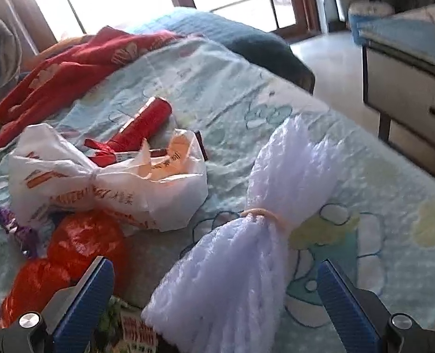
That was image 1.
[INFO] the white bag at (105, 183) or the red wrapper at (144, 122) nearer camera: The white bag.
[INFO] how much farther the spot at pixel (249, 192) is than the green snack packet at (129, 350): 3.9 centimeters.
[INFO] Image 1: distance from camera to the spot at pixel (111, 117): 35.4 centimeters.
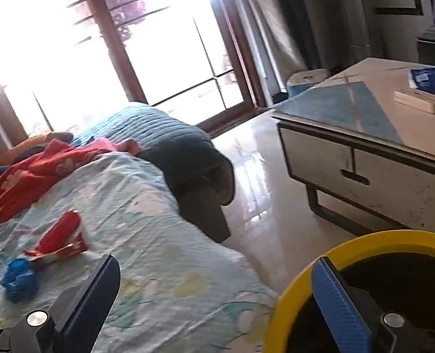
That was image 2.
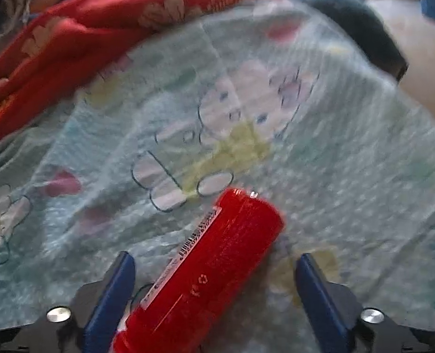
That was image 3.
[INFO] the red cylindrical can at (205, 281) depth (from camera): 11.2 centimeters.
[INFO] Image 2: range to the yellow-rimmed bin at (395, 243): 28.2 centimeters.
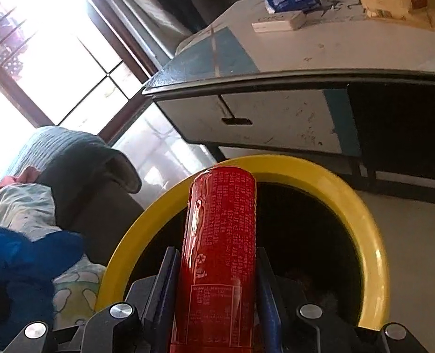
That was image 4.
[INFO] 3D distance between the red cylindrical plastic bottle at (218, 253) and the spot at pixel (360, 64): 48.4 centimeters.
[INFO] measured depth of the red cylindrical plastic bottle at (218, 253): 9.9 centimeters.
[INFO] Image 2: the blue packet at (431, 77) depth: 67.4 centimeters.
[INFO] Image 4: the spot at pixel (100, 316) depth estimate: 7.0 centimeters.
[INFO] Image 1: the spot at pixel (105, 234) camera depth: 16.9 centimeters.
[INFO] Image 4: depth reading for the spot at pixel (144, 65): 203.4 centimeters.
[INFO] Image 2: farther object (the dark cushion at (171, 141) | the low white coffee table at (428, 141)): The dark cushion.
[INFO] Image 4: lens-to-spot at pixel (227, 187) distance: 11.4 centimeters.
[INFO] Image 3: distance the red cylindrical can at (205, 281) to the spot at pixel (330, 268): 5.8 centimeters.
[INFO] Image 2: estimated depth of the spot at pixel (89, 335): 7.6 centimeters.
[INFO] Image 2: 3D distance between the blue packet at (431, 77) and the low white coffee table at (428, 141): 32.0 centimeters.
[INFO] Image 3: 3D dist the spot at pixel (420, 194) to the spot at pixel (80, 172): 22.3 centimeters.
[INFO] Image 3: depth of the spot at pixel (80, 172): 19.8 centimeters.
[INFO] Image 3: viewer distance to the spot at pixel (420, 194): 12.3 centimeters.
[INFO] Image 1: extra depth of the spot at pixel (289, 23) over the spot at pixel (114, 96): 141.2 centimeters.
